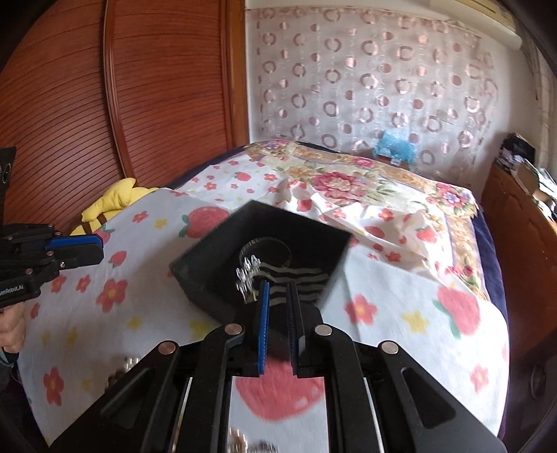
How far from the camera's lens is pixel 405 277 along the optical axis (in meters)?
0.223

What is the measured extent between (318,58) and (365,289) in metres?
1.996

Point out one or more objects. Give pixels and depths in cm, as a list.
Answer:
- ribbed wooden panel (157, 87): 66.9 cm

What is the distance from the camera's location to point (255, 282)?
0.206 m

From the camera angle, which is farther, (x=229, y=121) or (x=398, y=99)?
(x=398, y=99)

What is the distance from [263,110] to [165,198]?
6.481 feet

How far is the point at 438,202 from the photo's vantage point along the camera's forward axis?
0.860 metres

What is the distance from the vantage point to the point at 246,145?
1288 mm

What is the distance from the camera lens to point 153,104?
696 mm

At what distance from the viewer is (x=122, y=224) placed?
32.3 cm

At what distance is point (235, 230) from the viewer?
239mm

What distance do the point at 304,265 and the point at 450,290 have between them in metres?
0.196

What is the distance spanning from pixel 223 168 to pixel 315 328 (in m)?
0.990

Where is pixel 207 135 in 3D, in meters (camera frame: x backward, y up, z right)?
(-1.067, 0.554, -0.389)

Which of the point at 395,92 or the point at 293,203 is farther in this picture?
the point at 395,92

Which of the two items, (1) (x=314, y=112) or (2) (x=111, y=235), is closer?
(2) (x=111, y=235)

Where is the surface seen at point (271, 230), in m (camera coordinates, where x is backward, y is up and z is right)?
(-0.255, 0.006, -0.007)

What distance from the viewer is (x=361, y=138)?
1689 millimetres
